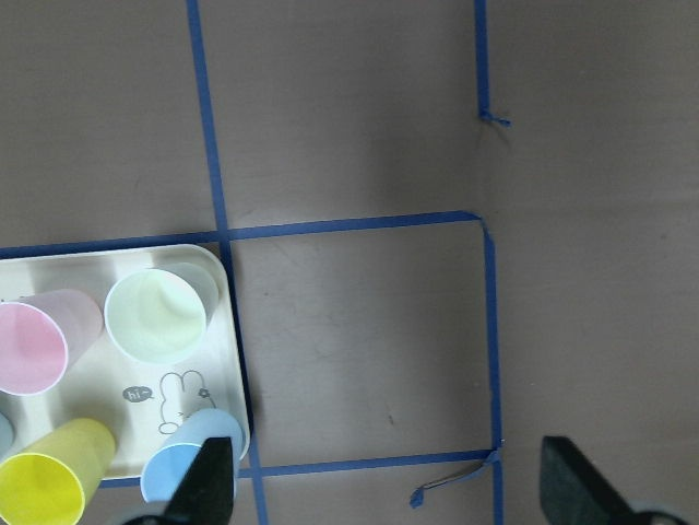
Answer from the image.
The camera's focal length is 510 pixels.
Is the yellow cup less than 30in away from the gripper tips or not? Format: JSON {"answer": true}
How far is the tray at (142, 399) from my fingertips (inches)? Format: JSON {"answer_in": 15.6}
